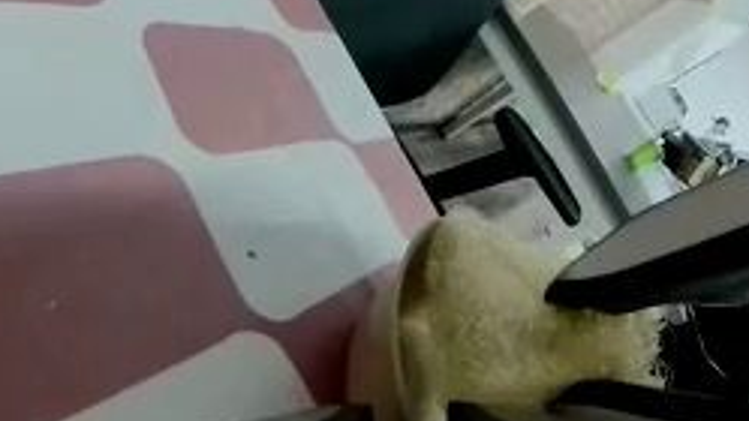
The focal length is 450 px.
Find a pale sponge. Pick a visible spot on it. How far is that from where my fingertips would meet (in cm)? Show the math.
Where the fingertips would meet: pixel (442, 394), depth ≈ 11.0 cm
Pale sponge: pixel (482, 338), depth ≈ 12.3 cm
Forward = object depth - fingertip depth = 12.3 - 11.0 = 1.3 cm
Right of the fingertips ≈ 1.2 cm
Down from the fingertips ≈ -1.1 cm
Distance = sqrt(forward^2 + right^2 + down^2) = sqrt(1.3^2 + 1.2^2 + (-1.1)^2) = 2.1 cm
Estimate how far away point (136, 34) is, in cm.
15.5
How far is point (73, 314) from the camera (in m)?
0.099
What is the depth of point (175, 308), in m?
0.121
